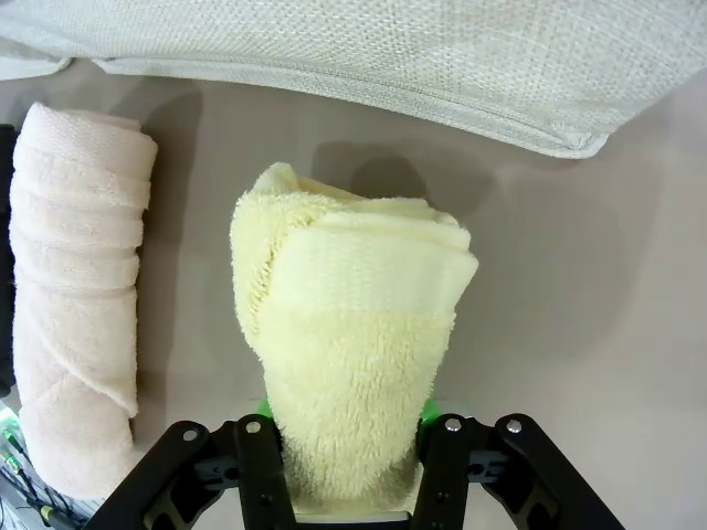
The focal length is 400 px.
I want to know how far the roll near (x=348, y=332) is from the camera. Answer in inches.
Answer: around 3.8 in
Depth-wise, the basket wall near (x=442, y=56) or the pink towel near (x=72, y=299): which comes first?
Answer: the basket wall
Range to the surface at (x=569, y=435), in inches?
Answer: around 6.3 in
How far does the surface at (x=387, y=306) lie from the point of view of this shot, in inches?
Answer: around 3.9 in
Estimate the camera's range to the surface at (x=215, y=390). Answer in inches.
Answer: around 7.8 in
